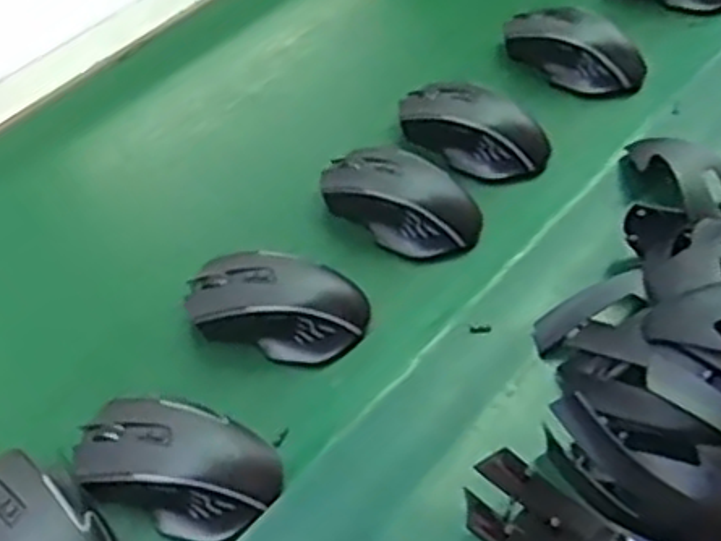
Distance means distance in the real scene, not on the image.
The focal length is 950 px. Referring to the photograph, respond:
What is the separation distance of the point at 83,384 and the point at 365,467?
1.154 feet

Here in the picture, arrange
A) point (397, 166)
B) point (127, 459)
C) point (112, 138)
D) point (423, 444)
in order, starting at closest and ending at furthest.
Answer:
point (127, 459)
point (423, 444)
point (397, 166)
point (112, 138)

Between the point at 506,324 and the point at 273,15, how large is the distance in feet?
1.25

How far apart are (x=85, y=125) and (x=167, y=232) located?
4.74 inches

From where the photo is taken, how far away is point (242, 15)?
2.760ft

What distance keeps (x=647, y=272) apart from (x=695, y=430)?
111 millimetres

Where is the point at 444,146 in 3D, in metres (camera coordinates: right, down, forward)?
(0.064, -0.096, 0.743)

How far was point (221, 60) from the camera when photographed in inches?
31.82

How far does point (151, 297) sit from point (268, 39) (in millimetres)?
250

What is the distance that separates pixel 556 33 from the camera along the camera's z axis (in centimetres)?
79.9

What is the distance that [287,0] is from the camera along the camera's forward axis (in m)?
0.85

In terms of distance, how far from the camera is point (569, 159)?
2.596 feet

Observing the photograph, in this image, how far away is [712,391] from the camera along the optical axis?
525 mm

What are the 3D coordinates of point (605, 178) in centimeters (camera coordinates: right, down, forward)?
(17.9, -6.9, 73.2)

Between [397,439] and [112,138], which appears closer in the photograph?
[397,439]

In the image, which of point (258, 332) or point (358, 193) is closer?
point (258, 332)

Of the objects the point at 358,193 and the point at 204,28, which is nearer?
the point at 358,193

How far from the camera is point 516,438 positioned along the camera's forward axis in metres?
0.58

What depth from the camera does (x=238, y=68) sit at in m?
0.80

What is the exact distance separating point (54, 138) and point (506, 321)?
1.404ft

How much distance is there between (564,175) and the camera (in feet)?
2.58

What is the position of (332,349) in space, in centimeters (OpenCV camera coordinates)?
(-1.9, 5.0, 61.9)

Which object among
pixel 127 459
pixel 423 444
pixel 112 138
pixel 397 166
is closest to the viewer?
pixel 127 459
